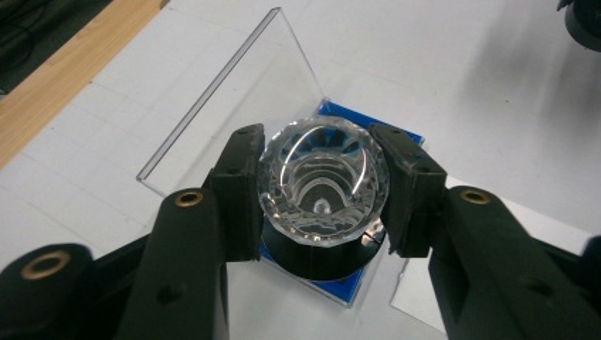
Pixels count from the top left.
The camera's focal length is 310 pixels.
Of point (274,190) and point (190,165), the shallower in depth is point (274,190).
In this image, the depth of point (376,159) is roughly 9.7 cm.
The range from the camera to point (559,119) is 24.7 cm.
The picture puts point (471,234) at a depth of 6.5 cm.
From the lens, point (391,281) is about 20.6 cm away.
The direct distance between point (376,159) and point (190,165) works out to 19.0 cm.
Taking depth into account, point (274,190) and point (471,234) are 5.3 cm apart.
From where the picture was taken, point (299,139) is about 9.9 cm away.
